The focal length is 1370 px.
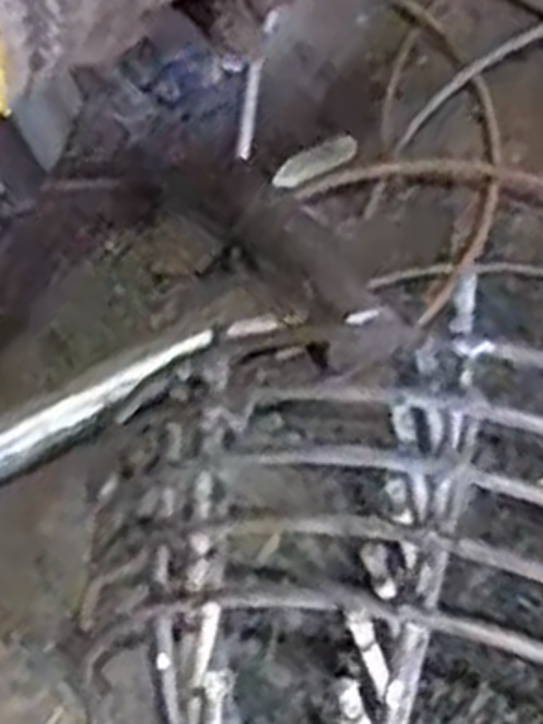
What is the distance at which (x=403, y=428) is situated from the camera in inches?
15.10

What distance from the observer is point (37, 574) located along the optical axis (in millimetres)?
493

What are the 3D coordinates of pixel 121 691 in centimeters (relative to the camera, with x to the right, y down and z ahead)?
(-5.1, 11.2, 46.4)

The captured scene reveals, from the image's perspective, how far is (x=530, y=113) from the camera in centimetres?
58.9

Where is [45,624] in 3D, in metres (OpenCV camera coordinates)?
(-0.080, 0.093, 0.487)

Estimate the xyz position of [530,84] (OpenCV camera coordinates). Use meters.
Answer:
(0.112, -0.120, 0.597)

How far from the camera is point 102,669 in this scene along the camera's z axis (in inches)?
18.30

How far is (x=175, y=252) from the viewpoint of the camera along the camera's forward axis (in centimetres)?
56.5

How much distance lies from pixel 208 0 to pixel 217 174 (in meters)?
0.189

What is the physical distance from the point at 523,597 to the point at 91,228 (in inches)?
9.33

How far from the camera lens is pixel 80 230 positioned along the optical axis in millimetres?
579

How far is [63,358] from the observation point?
1.787 feet

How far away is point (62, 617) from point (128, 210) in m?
0.179

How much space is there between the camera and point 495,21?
0.624 m

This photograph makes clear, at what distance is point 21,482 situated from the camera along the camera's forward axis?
1.652 ft
